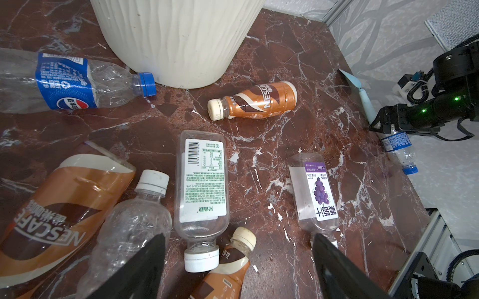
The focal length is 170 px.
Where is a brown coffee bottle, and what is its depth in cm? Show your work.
Location: (259, 102)
Edge pixels: (249, 89), (255, 118)
Apparent span = √((255 − 249)² + (118 − 89)²) = 30 px
Actual span ≈ 4.7 cm
Distance = focal length × actual span ÷ apparent span = 170 × 4.7 ÷ 30 = 26.6 cm
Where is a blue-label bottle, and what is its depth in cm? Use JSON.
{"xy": [65, 83], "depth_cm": 17.6}
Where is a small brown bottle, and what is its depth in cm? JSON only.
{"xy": [227, 269], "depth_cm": 19.7}
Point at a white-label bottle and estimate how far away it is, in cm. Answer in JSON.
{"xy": [202, 181], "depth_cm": 21.3}
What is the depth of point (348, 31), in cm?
63.6
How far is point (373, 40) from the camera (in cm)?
58.2
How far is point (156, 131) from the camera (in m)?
0.248
